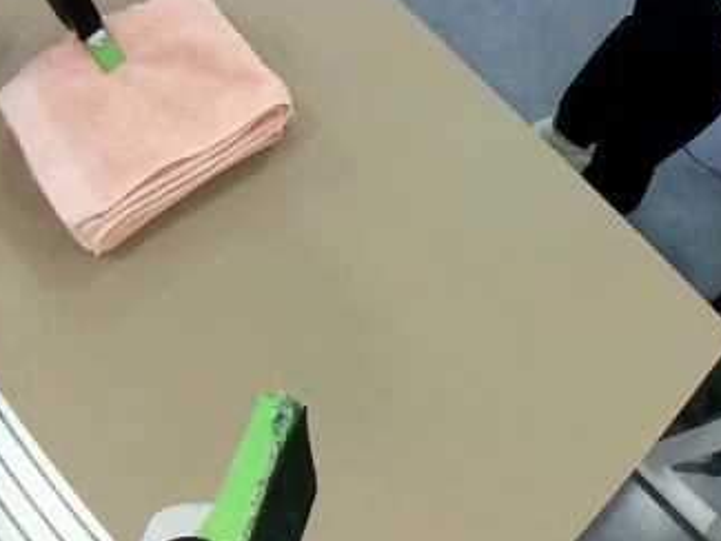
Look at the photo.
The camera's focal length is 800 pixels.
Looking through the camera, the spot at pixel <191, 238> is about 76 centimetres away.
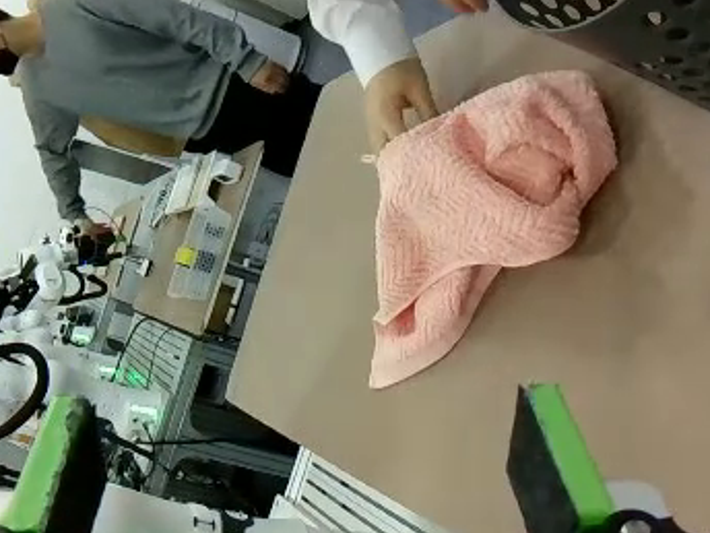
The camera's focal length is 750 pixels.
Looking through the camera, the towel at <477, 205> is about 67 centimetres away.
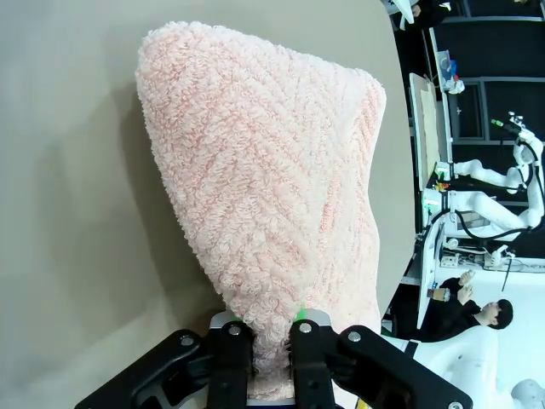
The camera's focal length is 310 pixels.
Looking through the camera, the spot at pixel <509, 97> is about 272 centimetres away.
